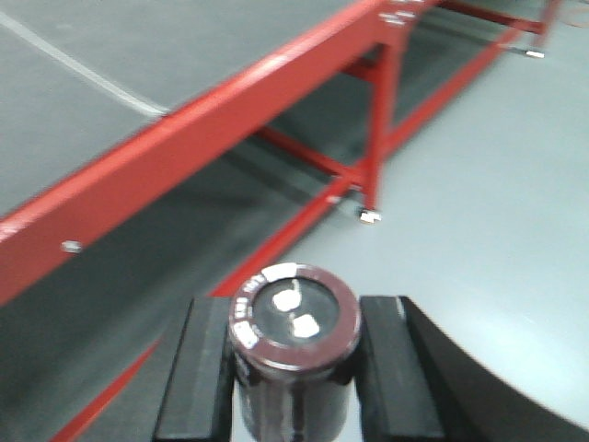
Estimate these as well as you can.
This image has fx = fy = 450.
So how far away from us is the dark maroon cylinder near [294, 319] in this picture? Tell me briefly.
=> Roughly 0.11 m from the viewpoint.
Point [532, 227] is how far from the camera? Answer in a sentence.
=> That's 1.46 m.
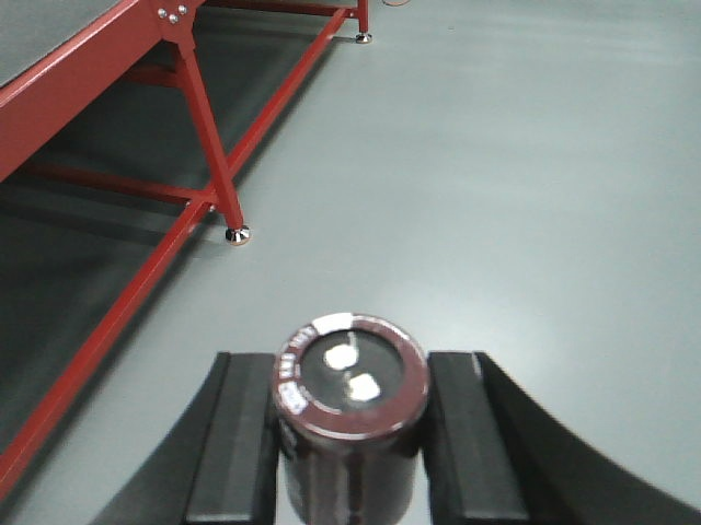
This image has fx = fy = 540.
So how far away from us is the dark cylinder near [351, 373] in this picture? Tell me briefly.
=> Roughly 0.12 m from the viewpoint.
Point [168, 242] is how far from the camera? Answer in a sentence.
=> That's 1.46 m.
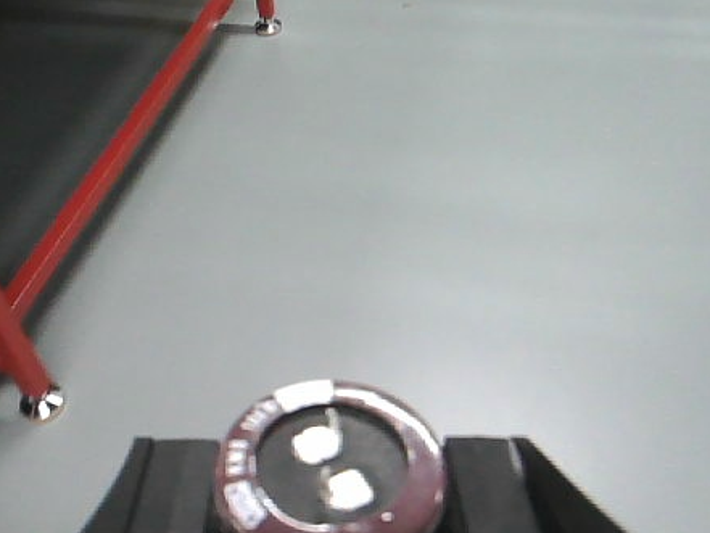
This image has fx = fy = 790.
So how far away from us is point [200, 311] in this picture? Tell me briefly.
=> Roughly 1.54 m from the viewpoint.
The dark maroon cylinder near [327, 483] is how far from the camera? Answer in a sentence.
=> That's 0.12 m.
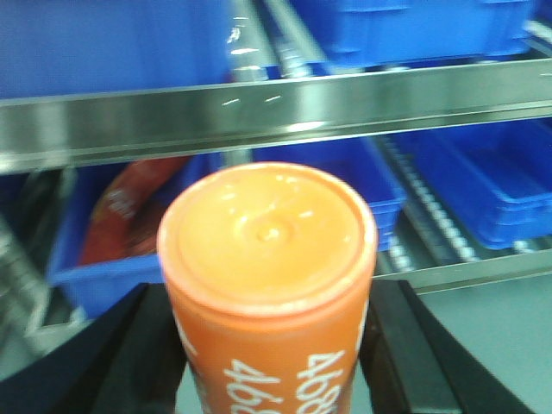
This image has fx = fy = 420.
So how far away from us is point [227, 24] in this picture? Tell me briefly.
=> Roughly 0.55 m from the viewpoint.
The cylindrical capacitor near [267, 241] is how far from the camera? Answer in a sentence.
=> That's 0.09 m.
